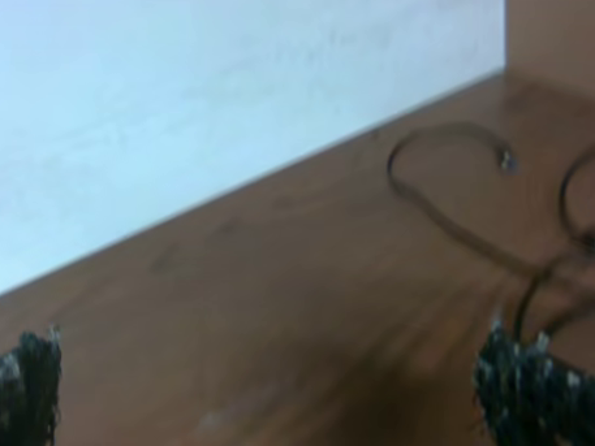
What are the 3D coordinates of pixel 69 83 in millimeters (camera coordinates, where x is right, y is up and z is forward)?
(-249, 153, 438)

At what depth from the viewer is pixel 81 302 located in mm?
476

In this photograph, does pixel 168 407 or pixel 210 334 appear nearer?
pixel 168 407

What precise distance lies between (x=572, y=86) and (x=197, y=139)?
0.473 metres

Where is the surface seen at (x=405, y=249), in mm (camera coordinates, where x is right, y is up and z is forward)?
(103, -25, 421)

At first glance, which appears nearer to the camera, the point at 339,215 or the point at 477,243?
the point at 477,243

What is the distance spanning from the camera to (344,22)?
0.520 m

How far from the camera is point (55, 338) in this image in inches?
17.32

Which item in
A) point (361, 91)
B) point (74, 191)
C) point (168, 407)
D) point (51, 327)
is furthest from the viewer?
point (361, 91)

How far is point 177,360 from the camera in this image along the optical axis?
380 millimetres

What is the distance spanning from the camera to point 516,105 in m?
0.563

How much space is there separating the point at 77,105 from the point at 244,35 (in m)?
0.206

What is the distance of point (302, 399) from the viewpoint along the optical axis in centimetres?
32.5

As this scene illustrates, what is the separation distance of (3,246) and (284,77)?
41.4 centimetres

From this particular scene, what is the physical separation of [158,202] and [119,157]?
7.9cm

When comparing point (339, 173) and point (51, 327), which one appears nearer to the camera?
point (51, 327)

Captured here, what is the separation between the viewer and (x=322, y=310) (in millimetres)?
387

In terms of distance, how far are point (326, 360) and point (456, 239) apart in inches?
6.81

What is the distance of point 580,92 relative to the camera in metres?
0.549

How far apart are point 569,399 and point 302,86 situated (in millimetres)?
514

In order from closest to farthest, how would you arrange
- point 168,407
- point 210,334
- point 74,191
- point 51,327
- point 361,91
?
1. point 168,407
2. point 210,334
3. point 51,327
4. point 74,191
5. point 361,91

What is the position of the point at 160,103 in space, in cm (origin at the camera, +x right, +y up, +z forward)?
(-16.2, 14.2, 48.5)

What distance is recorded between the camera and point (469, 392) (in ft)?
0.994
